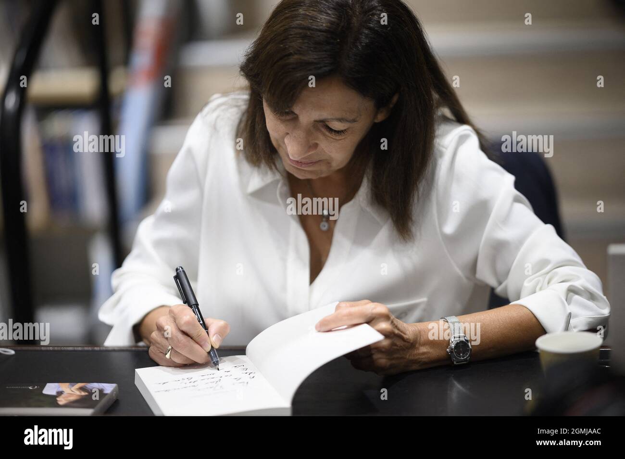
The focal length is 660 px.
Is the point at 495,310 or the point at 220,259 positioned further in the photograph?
the point at 220,259

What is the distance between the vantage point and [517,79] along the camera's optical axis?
241cm

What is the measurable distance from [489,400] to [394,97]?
1.85ft

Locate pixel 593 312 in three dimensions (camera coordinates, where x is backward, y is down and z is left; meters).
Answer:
(-1.10, 0.14, -0.47)

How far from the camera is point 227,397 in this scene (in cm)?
85

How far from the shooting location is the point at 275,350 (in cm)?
95

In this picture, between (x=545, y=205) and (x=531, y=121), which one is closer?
(x=545, y=205)

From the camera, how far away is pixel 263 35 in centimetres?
110

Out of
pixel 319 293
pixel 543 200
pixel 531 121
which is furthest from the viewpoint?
pixel 531 121

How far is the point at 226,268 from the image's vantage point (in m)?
1.34

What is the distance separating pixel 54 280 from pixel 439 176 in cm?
210

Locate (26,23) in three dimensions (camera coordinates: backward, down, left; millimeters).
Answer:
(-1844, -577, 801)

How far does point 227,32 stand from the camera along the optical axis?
9.03ft

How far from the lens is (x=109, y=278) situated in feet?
8.59

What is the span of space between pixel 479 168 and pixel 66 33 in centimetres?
191

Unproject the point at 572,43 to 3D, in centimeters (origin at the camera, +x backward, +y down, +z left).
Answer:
(-233, -66, -92)

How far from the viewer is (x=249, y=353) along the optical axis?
100cm

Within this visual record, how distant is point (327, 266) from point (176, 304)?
322 millimetres

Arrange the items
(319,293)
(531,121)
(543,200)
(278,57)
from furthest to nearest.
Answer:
1. (531,121)
2. (543,200)
3. (319,293)
4. (278,57)

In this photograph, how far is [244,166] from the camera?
1350 mm

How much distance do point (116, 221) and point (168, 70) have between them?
62cm

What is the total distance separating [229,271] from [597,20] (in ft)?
6.29
